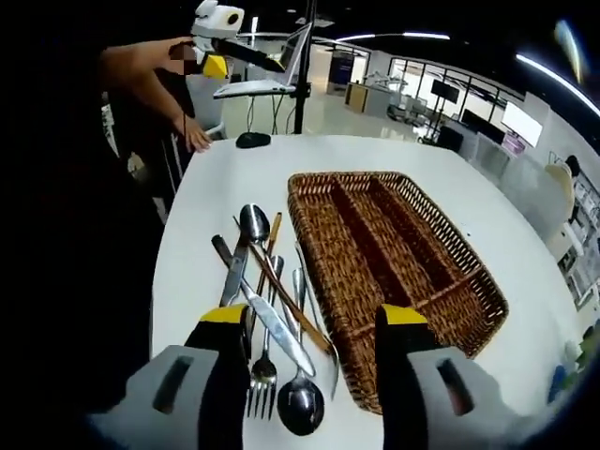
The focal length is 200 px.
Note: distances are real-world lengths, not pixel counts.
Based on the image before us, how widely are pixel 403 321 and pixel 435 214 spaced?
30.9 cm

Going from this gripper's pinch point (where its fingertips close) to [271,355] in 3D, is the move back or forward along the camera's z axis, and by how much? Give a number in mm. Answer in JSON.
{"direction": "forward", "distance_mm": 39}

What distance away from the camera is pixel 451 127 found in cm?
330.1

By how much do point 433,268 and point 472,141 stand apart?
4.508m

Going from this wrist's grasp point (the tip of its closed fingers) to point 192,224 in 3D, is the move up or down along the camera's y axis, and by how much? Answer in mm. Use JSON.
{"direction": "up", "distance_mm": 46}

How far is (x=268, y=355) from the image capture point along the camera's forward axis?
166 millimetres

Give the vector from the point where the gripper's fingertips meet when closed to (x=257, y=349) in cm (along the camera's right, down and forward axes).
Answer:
(-6.7, 8.2, 4.2)

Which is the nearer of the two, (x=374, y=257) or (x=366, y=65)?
(x=374, y=257)

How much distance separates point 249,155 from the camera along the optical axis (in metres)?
0.478

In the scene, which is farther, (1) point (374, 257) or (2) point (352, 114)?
(2) point (352, 114)

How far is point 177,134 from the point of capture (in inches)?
17.93

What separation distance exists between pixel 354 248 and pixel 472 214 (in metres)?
0.403

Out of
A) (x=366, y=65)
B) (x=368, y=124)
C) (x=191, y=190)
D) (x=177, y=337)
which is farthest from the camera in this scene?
(x=366, y=65)

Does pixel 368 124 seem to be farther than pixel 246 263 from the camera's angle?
Yes

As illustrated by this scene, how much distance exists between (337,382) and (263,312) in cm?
11.5

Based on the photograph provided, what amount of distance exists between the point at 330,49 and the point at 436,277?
23.342 feet

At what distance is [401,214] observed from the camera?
30.6 centimetres

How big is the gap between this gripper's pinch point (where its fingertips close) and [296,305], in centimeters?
10.5

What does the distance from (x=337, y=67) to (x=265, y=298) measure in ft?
22.848

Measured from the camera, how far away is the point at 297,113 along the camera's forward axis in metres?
0.762

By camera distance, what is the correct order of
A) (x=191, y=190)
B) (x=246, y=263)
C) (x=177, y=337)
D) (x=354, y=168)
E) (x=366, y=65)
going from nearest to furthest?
(x=177, y=337)
(x=246, y=263)
(x=191, y=190)
(x=354, y=168)
(x=366, y=65)

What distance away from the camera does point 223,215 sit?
30.9 cm

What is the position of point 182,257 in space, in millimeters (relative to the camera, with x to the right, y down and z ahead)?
(-182, 55, 234)

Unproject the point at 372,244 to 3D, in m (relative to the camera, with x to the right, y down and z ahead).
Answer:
(0.082, 0.034, 0.253)

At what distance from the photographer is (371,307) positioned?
0.715 ft

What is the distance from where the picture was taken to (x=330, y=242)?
0.289 meters

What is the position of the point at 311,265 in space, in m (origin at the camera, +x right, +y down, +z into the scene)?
(0.001, 0.057, 0.237)
